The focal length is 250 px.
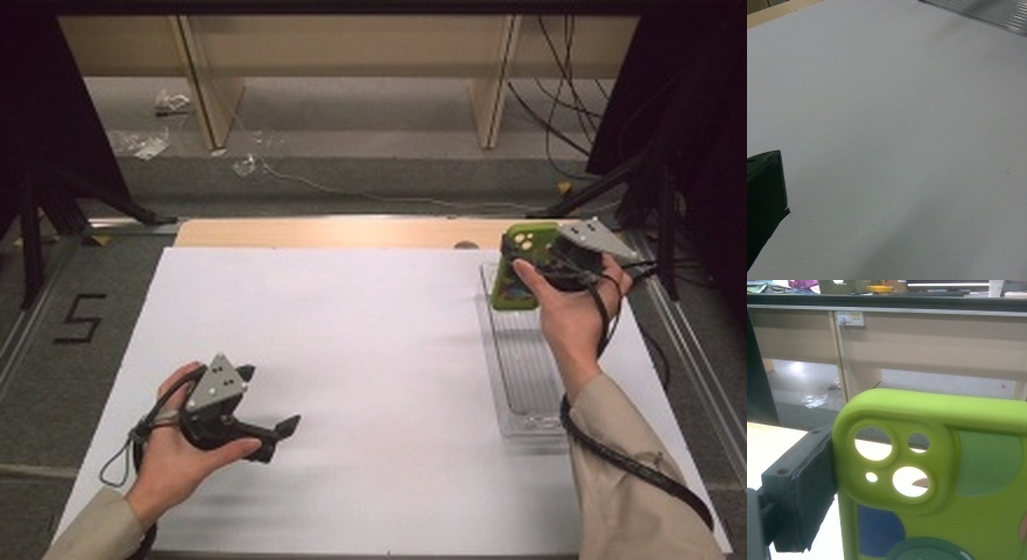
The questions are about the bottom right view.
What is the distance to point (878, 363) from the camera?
1.652 m

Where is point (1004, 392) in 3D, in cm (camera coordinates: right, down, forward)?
(99.3, -23.3, 205.0)

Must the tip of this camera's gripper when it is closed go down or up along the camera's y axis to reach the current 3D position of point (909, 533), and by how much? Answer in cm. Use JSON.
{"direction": "down", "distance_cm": 3.5}

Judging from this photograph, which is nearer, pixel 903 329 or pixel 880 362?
pixel 903 329

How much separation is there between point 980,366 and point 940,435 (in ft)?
4.893

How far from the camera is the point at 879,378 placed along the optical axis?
2.190m

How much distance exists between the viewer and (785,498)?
7.0cm

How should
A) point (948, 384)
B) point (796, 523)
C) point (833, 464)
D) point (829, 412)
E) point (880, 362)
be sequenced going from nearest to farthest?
point (796, 523), point (833, 464), point (880, 362), point (829, 412), point (948, 384)

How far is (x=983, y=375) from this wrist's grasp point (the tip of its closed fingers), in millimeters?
1483

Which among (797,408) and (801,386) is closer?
(797,408)

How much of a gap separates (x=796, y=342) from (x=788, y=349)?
0.096 metres

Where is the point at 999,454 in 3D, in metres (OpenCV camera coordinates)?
(0.036, 0.011, 0.077)

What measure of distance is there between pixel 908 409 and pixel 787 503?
4.2cm

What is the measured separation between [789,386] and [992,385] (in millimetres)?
1757

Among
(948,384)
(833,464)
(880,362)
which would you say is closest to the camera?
(833,464)

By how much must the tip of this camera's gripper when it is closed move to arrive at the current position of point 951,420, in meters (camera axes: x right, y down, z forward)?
(-0.001, -0.006, -0.034)

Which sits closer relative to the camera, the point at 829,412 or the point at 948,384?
the point at 829,412

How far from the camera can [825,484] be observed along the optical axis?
3.38 inches

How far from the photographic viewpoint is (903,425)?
0.082 meters

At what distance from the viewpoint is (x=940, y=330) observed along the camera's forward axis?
1.410 metres

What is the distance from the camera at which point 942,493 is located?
0.083 meters

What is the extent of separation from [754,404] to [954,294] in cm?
126.8

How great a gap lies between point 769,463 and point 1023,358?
137.6 centimetres

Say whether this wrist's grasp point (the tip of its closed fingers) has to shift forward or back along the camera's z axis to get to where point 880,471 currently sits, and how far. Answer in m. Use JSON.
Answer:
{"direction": "back", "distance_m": 0.023}

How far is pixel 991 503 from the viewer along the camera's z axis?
0.083m

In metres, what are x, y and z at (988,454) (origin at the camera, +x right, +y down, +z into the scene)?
(0.032, 0.011, 0.078)

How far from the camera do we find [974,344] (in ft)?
4.534
